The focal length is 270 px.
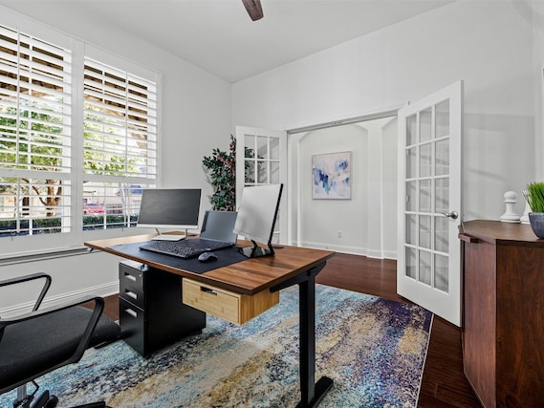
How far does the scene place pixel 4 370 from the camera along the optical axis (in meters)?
0.87

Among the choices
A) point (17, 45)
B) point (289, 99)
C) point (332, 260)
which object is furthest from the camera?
point (332, 260)

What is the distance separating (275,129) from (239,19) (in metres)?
1.46

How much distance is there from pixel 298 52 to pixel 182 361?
3.66 m

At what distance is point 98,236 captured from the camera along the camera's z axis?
281 centimetres

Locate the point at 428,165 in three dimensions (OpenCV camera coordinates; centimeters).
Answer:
(151, -37, 267)

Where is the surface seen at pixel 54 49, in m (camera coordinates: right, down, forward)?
(-2.07, -1.47, 2.46)

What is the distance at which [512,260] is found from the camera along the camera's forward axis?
123cm

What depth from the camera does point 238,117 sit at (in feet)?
14.3

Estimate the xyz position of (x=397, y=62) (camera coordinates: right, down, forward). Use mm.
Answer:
(1358, -1544, 2998)

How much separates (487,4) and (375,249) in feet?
11.4

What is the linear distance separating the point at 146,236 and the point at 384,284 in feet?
9.08

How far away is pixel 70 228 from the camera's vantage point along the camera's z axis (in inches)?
102

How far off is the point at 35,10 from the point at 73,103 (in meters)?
0.82

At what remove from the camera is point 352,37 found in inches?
128

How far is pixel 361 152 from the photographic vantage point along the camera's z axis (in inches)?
197

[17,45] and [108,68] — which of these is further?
[108,68]

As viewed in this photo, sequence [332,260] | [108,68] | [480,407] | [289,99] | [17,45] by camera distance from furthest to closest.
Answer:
[332,260] > [289,99] > [108,68] > [17,45] > [480,407]

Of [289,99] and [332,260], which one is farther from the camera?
[332,260]

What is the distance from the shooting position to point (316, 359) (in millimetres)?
1792

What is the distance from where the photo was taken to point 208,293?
1180 mm

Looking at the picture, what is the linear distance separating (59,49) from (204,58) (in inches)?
66.2

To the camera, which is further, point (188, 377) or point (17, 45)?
point (17, 45)
